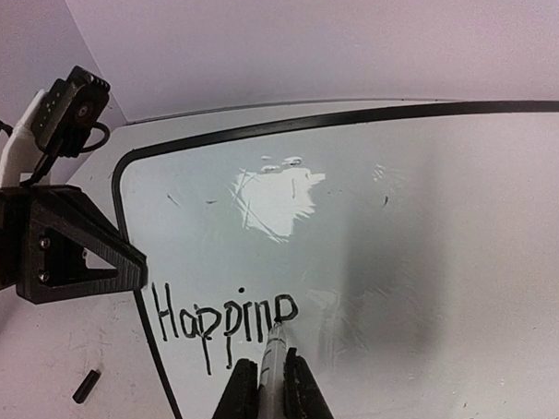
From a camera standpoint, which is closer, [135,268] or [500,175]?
[500,175]

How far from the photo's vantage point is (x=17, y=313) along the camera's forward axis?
356 millimetres

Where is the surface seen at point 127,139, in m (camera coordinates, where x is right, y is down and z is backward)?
(-0.350, -0.163, -0.669)

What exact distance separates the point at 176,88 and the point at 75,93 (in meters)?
0.581

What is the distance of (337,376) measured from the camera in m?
0.154

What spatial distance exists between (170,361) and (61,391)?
8.91 inches

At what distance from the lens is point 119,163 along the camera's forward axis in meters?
0.155

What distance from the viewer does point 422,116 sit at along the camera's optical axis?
0.123 metres

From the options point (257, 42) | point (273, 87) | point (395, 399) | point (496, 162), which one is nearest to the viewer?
point (496, 162)

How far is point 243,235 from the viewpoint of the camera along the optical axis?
0.148 metres

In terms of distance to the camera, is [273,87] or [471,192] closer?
[471,192]

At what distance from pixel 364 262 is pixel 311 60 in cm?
49.0

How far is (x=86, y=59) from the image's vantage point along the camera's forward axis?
632 millimetres

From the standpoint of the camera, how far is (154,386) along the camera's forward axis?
25.3cm

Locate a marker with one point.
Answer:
(274, 365)

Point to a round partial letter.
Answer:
[224, 316]

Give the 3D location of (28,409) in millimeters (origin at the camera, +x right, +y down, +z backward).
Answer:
(-298, 239, -243)

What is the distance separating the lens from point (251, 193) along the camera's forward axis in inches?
5.65

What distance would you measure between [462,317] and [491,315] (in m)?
0.017
